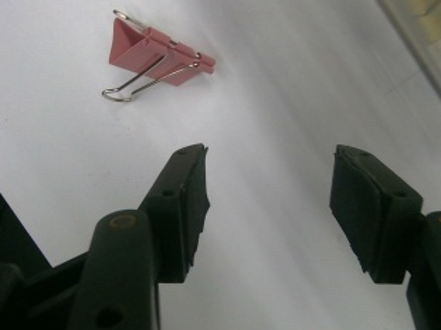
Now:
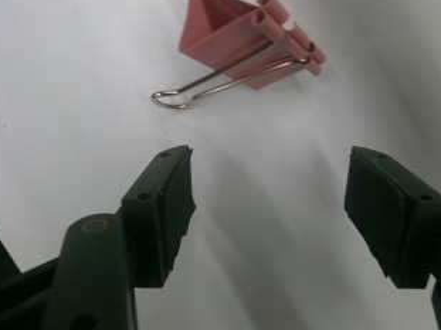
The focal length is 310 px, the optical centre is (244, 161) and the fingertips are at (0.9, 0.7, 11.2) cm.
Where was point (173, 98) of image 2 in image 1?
[118, 93]
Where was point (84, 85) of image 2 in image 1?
[57, 87]
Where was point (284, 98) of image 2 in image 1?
[196, 91]
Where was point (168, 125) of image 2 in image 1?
[119, 114]
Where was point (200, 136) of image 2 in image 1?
[145, 123]
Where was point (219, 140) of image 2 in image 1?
[160, 126]
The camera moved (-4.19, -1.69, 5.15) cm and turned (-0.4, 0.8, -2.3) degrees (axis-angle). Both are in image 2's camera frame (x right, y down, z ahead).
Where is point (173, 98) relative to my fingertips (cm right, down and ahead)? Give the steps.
Match in image 1: (118, 93)
Lens distortion: small
Corrected for the turn = (118, 93) rotated by (0.4, -0.8, 2.3) degrees = (116, 85)
Disparity in x = 116 - 173 = -57 px
Pixels from centre = 116 - 244 = -128 px
Depth = (focal length · move right - pixels from centre · move ahead) / disparity = (310 · (-4.19) - (-128) · 5.15) / (-57) = (-1298.9 - (-659.2)) / (-57) = -639.7 / (-57) = 11.2 cm
Right of the camera = (x - centre x) · depth / focal length = (173 - 244) · 11.2 / 310 = -2.6 cm
Down from the camera = (y - centre y) · depth / focal length = (98 - 161) · 11.2 / 310 = -2.3 cm
Offset = (right, down, depth) - fingertips = (-2.6, -2.3, 11.2) - (0.9, 0.7, 11.2) = (-3.5, -3.0, 0.0) cm
Between the fingers? no
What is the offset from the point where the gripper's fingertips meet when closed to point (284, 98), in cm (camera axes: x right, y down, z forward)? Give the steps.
Match in image 1: (196, 91)
Lens distortion: small
Corrected for the turn = (196, 91) rotated by (0.4, -0.8, 2.3) degrees = (194, 87)
Disparity in x = 194 - 284 = -90 px
Pixels from centre = 194 - 244 = -50 px
Depth = (focal length · move right - pixels from centre · move ahead) / disparity = (310 · (-4.19) - (-50) · 5.15) / (-90) = (-1298.9 - (-257.5)) / (-90) = -1041.4 / (-90) = 11.6 cm
Right of the camera = (x - centre x) · depth / focal length = (284 - 244) · 11.6 / 310 = 1.5 cm
Down from the camera = (y - centre y) · depth / focal length = (98 - 161) · 11.6 / 310 = -2.4 cm
Offset = (right, down, depth) - fingertips = (1.5, -2.4, 11.6) - (0.9, 0.7, 11.2) = (0.6, -3.1, 0.4) cm
Between the fingers? no
